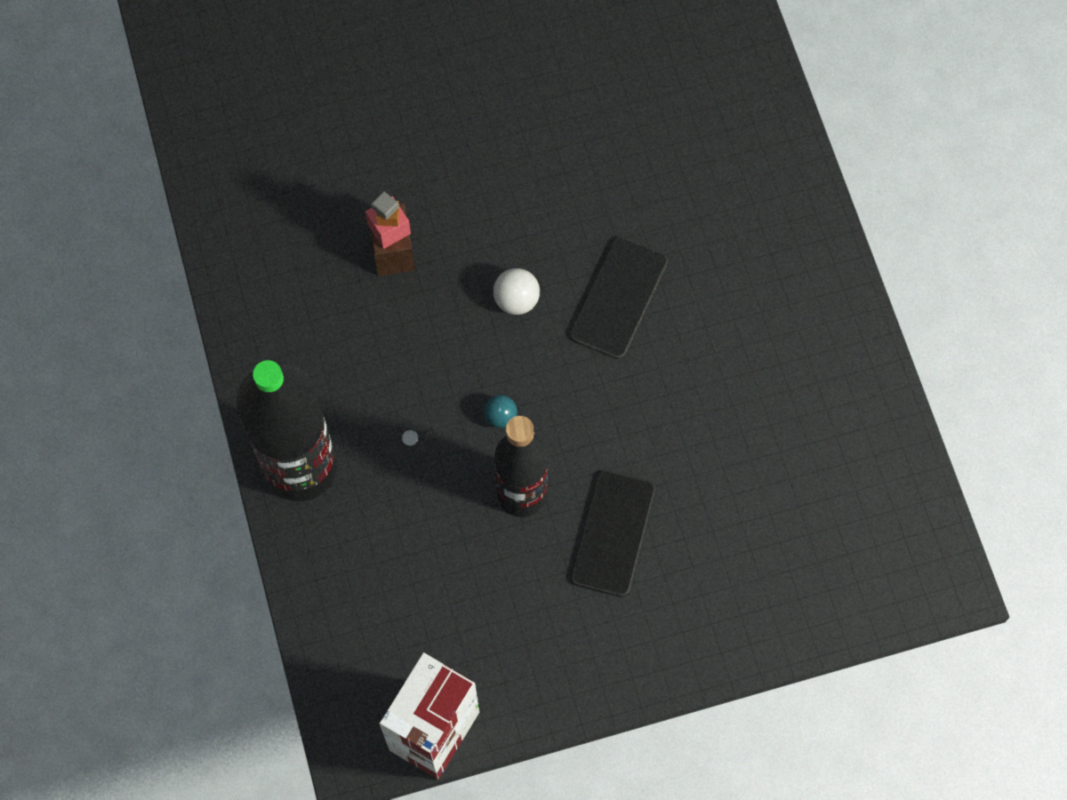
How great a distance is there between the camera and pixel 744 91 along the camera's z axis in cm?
264.1

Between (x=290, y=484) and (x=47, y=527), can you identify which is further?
(x=47, y=527)

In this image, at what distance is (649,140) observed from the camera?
261.7 cm

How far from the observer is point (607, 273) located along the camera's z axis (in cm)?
254.4

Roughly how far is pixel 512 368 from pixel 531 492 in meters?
0.209

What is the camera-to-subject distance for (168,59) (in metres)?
2.662

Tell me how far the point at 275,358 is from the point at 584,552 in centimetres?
45.2

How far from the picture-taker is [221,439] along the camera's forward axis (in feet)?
10.242

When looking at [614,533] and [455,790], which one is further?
[455,790]

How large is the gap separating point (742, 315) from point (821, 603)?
374 mm

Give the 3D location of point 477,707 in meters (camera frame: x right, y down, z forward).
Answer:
(-0.063, 0.349, 2.331)

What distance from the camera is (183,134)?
2.624 m

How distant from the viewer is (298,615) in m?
2.404

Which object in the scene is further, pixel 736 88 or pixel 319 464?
pixel 736 88

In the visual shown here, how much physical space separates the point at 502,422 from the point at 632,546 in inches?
8.43

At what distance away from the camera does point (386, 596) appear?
2411mm

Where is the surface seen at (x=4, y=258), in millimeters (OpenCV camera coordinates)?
(-833, -223, 3229)
